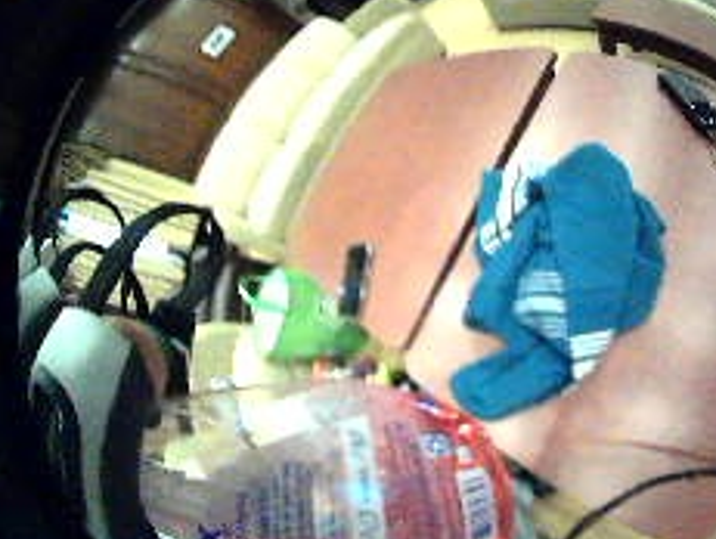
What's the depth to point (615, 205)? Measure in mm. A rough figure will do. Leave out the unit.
169

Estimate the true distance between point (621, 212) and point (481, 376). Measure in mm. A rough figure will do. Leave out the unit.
264

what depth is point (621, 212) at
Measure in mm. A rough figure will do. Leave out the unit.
163

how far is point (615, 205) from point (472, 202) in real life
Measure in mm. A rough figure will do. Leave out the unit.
192

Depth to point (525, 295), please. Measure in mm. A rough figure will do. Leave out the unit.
245

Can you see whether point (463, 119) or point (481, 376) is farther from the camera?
point (463, 119)

